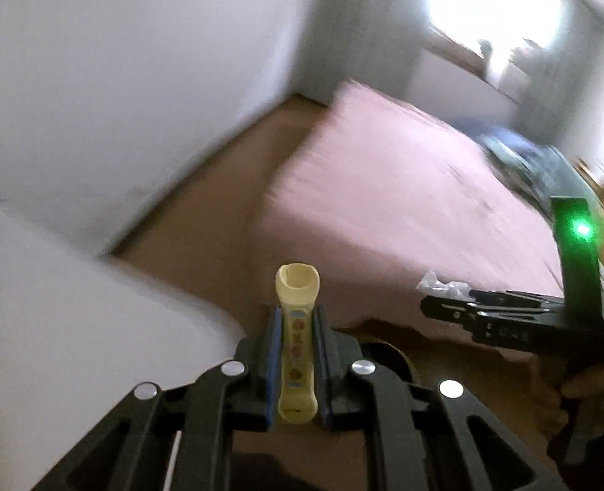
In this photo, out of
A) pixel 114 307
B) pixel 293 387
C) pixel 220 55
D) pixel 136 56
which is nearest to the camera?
pixel 293 387

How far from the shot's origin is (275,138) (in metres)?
1.88

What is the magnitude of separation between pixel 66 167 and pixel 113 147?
7.64 inches

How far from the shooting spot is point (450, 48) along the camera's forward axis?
6.515ft

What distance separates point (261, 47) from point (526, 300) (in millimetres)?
1783

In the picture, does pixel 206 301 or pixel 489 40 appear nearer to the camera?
pixel 206 301

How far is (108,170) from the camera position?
0.71 m

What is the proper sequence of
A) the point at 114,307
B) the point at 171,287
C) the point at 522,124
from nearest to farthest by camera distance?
1. the point at 114,307
2. the point at 171,287
3. the point at 522,124

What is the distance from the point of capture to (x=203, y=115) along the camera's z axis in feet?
3.85

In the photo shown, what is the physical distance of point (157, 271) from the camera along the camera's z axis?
3.032 ft

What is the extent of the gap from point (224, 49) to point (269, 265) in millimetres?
1064

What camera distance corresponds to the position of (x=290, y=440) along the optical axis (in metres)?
0.66

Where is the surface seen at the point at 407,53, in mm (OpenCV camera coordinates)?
(1014, -1818, 2105)

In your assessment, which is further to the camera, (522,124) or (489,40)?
(522,124)

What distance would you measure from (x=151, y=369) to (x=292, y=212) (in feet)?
1.79

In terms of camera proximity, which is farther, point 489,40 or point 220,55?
point 489,40

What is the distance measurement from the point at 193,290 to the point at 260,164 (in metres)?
0.93

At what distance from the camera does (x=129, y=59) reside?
0.57 m

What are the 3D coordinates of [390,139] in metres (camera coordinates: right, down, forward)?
(0.435, -0.518, 1.277)

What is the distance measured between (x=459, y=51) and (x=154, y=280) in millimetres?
3091

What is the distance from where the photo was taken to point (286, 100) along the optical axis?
247.3 centimetres

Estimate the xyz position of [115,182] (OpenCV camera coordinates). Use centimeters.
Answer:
(-61.2, -20.8, 77.1)

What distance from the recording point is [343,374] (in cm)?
8.2
